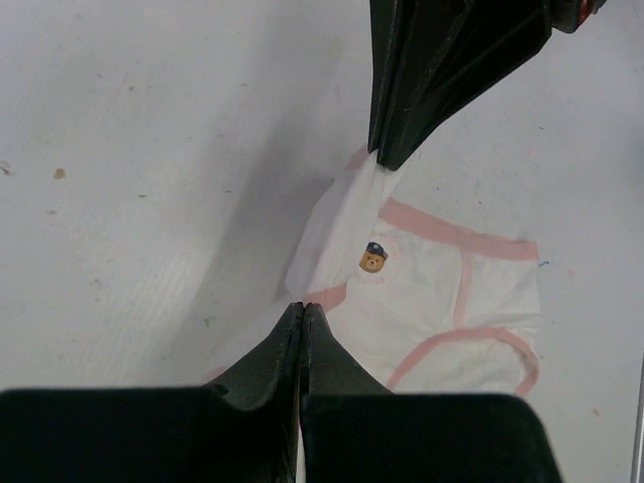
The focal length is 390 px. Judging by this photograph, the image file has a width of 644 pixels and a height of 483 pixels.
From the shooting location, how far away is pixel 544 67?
1.273ft

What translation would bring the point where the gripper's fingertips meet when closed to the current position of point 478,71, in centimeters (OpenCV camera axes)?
(6.9, -9.4, 0.9)

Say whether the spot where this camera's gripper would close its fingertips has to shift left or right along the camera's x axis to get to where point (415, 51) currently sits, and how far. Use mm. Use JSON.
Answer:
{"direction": "right", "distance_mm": 38}

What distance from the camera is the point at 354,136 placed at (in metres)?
0.301

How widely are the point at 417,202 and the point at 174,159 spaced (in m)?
0.180

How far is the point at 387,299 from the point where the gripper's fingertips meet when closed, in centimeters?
14.5

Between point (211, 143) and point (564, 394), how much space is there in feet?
1.117

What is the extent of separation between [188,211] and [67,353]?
10.5 cm

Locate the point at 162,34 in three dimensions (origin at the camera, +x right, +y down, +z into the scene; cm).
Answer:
(-11.5, -14.5, 26.8)

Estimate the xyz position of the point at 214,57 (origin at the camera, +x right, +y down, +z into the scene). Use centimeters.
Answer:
(-8.1, -13.3, 27.7)

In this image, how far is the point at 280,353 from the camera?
3.75 inches

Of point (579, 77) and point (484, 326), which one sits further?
point (579, 77)

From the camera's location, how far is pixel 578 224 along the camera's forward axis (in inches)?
14.30

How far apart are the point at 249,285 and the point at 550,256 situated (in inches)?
10.43

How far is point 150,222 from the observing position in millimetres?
244

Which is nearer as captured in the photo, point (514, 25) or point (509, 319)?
point (514, 25)

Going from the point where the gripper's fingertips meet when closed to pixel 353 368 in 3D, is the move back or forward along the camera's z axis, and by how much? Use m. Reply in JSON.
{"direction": "back", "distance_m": 0.062}

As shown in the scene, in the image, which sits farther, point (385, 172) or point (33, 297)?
point (33, 297)

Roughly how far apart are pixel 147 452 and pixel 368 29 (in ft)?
1.165

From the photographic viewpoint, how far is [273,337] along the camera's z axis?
0.107 meters

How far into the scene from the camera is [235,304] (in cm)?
25.0

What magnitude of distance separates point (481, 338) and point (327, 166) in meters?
0.179

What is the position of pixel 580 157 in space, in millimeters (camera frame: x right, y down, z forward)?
(247, -86, 381)

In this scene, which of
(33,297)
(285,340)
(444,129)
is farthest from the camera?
(444,129)

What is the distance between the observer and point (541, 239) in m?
0.345

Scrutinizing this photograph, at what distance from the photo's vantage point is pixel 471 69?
0.155 metres

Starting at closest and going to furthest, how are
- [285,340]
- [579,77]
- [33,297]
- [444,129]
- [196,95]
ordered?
[285,340] → [33,297] → [196,95] → [444,129] → [579,77]
